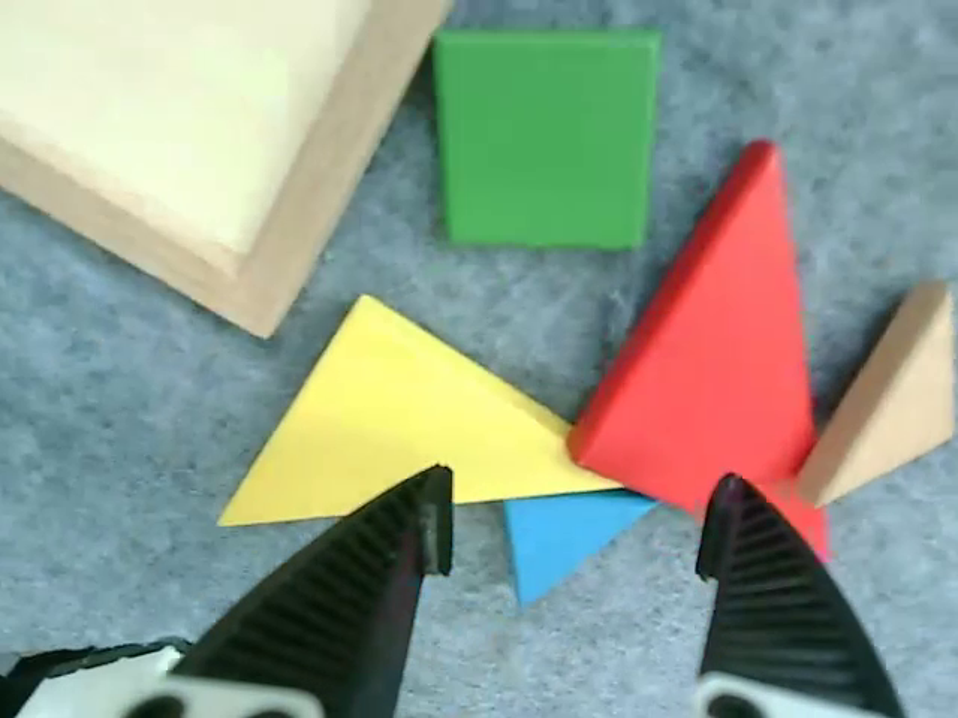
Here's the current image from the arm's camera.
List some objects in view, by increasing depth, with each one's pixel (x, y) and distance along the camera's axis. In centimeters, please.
green square block: [547, 138], 11.1 cm
tan wooden block: [214, 147], 12.2 cm
yellow triangle block: [898, 407], 12.6 cm
red triangle block: [713, 382], 12.8 cm
yellow triangle block: [386, 401], 13.5 cm
blue triangle block: [550, 537], 14.9 cm

